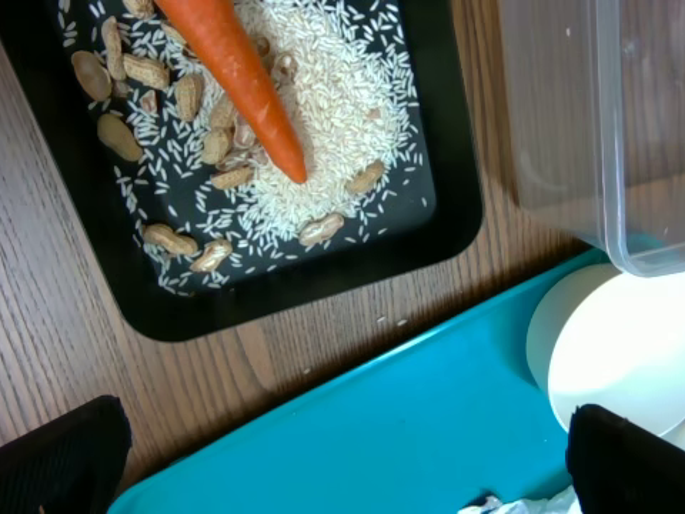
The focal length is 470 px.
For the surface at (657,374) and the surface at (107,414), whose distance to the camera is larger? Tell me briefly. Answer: I'd go with the surface at (657,374).
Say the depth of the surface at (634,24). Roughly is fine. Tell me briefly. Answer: 11 in.
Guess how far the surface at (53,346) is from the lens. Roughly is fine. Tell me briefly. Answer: Looks like 10 in.
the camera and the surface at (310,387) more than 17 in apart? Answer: No.
